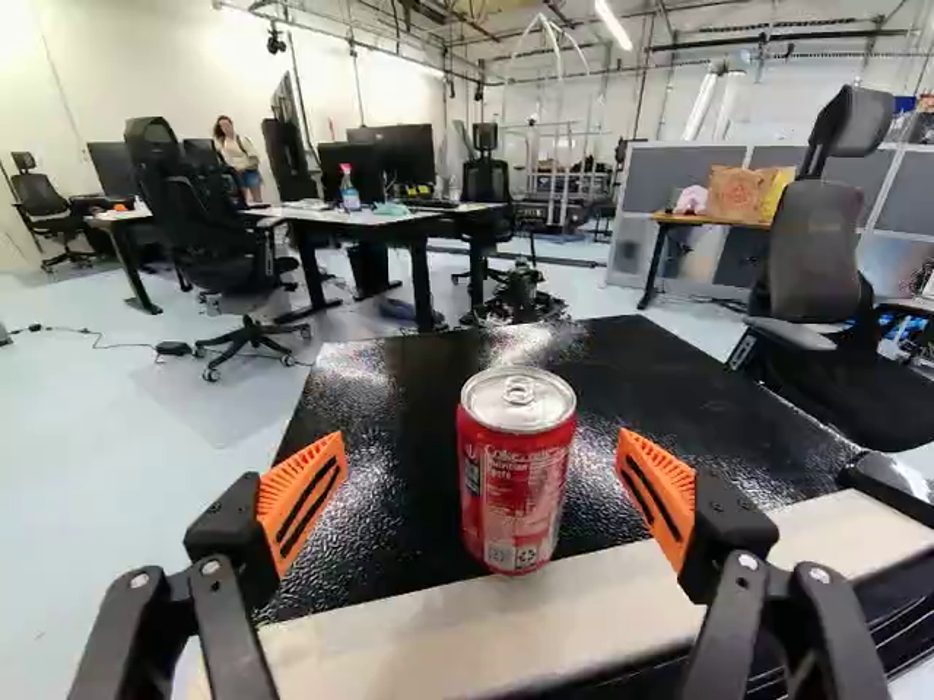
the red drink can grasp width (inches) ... 2.0
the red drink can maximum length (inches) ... 4.4
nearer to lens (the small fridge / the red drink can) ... red drink can
